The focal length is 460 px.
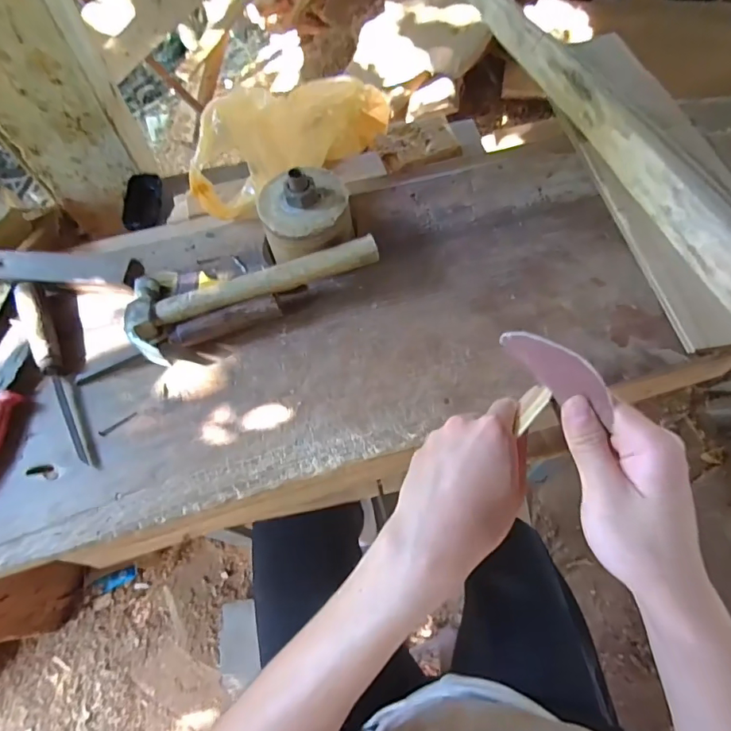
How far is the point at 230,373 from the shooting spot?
0.496 metres

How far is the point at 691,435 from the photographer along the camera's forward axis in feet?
3.813

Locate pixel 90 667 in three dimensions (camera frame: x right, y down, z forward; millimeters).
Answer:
(-647, 708, 1073)

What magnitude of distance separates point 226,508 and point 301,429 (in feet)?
0.353

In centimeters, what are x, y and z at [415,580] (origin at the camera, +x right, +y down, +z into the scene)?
(2.9, 12.7, 27.1)

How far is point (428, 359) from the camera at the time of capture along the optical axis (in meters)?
0.488

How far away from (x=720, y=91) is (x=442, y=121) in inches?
78.64

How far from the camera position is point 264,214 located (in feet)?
1.627

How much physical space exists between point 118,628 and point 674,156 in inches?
55.28

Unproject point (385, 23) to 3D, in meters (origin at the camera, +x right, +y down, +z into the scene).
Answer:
(0.068, -1.147, 1.532)

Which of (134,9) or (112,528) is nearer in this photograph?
(112,528)

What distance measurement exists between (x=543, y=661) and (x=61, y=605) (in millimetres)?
1126

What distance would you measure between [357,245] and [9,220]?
443 mm

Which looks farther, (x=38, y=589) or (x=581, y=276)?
(x=38, y=589)

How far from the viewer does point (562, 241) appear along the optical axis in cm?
54.4

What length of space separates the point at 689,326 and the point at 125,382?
593mm

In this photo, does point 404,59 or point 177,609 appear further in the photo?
point 404,59

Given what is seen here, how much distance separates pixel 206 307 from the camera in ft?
1.626

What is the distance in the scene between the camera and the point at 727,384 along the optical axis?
3.898 ft

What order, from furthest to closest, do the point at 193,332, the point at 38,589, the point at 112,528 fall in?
the point at 38,589 > the point at 193,332 > the point at 112,528

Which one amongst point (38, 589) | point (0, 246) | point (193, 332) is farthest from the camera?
point (38, 589)

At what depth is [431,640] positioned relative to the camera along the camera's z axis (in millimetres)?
1004

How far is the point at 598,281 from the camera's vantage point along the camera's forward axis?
0.513 metres
